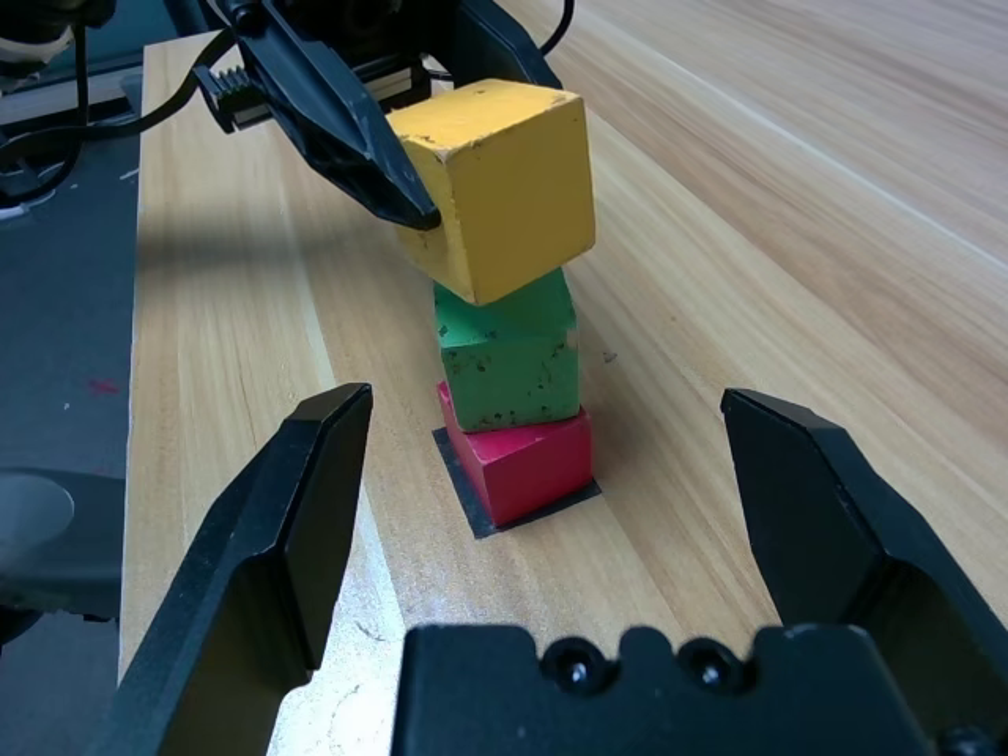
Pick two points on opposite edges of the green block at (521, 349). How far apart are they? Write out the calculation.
Real size ≈ 3.9 cm
Endpoints: (444, 359), (576, 343)
Apparent size = √((576 − 444)² + (359 − 343)²) = 133 px
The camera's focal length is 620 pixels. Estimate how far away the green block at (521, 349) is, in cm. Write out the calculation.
Depth = focal length × real size ÷ apparent size = 620 × 3.9 ÷ 133 = 18.2 cm
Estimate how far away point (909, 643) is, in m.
0.08
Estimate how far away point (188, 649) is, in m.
0.07
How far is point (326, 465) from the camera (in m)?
0.10
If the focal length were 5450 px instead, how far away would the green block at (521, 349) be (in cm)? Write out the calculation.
Depth = focal length × real size ÷ apparent size = 5450 × 3.9 ÷ 133 = 159.8 cm
